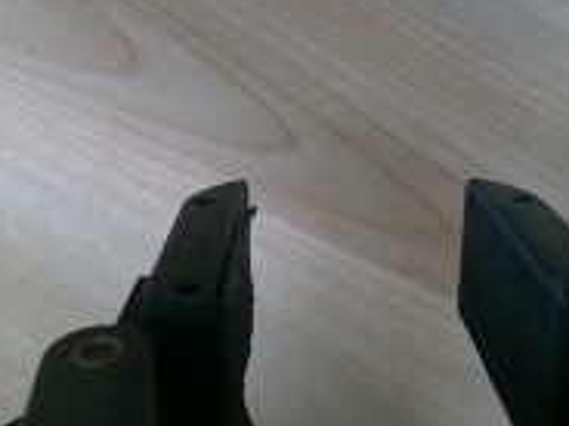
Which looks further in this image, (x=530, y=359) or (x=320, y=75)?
(x=320, y=75)

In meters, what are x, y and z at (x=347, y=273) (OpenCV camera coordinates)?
(0.014, 0.013, 0.152)

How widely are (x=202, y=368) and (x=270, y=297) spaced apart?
0.263 ft

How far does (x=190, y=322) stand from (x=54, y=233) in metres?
0.096

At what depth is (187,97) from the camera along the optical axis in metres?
0.150

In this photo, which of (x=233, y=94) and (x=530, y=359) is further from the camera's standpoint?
(x=233, y=94)

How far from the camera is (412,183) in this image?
14.7cm

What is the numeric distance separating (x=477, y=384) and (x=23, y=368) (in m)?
0.107

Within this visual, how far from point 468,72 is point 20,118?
0.102 m

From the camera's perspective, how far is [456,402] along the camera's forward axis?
0.153 m

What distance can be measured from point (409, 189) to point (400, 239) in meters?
0.011

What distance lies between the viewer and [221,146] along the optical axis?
0.495 ft

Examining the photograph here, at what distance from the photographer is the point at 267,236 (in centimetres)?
15.3

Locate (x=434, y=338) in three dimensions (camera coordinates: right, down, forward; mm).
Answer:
(34, 28, 151)

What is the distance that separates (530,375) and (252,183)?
86 millimetres

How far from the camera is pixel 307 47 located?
0.145 m

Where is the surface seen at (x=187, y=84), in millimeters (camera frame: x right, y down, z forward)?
(-22, -29, 150)

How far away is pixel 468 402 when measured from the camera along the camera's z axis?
0.500 ft

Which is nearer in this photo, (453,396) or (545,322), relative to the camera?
(545,322)

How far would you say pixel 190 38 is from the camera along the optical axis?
0.487 feet

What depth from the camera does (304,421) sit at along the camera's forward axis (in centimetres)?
15.8
